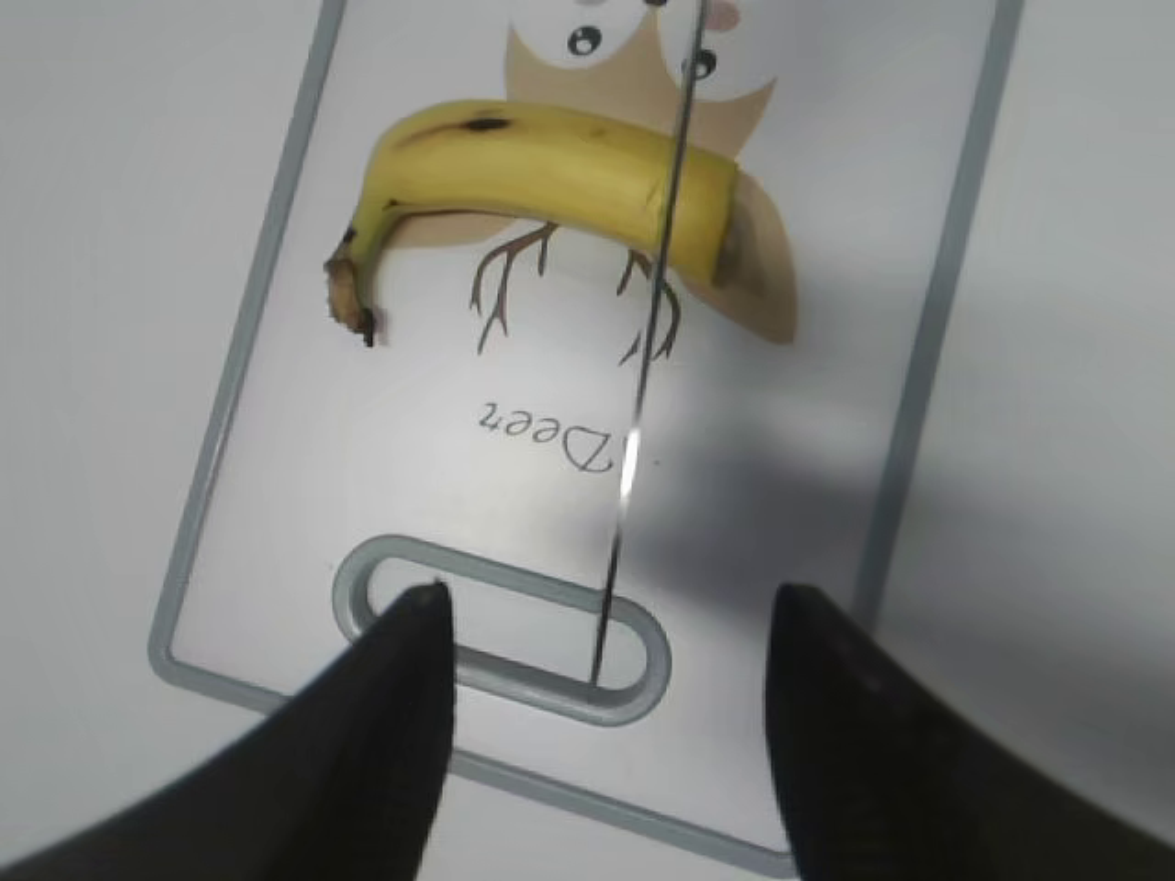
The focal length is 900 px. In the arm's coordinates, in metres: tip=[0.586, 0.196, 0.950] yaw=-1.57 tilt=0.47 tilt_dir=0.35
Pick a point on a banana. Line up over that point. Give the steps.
Banana: at (548, 164)
Going straight down, the gripper lands at: (691, 559)
Gap right in the picture ≈ -0.039 m
Gap up in the picture ≈ 0.117 m
Picture right, in the arm's axes = (cos(yaw), sin(yaw)) = (cos(-1.57), sin(-1.57)) = (0.001, -1.000)
Picture up, in the arm's axes = (-sin(yaw), cos(yaw)) = (1.000, 0.001)
Move = gap right × picture right + gap up × picture up = -0.039 × (0.001, -1.000) + 0.117 × (1.000, 0.001) = (0.117, 0.039) m
Target = tip + move = (0.586, 0.196) + (0.117, 0.039) = (0.703, 0.235) m
Length of the move = √(0.117² + 0.039²) = 0.123 m
Already lined up (within 0.02 m)? 0.123 ≥ 0.02, so no
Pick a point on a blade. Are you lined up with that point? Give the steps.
Blade: at (663, 256)
Going straight down, the gripper lands at: (691, 559)
Gap right in the picture ≈ -0.006 m
Gap up in the picture ≈ 0.091 m
Picture right, in the arm's axes = (cos(yaw), sin(yaw)) = (cos(-1.57), sin(-1.57)) = (0.001, -1.000)
Picture up, in the arm's axes = (-sin(yaw), cos(yaw)) = (1.000, 0.001)
Move = gap right × picture right + gap up × picture up = -0.006 × (0.001, -1.000) + 0.091 × (1.000, 0.001) = (0.091, 0.006) m
Target = tip + move = (0.586, 0.196) + (0.091, 0.006) = (0.677, 0.202) m
Length of the move = √(0.091² + 0.006²) = 0.091 m
Lined up (within 0.02 m)? 0.091 ≥ 0.02, so no
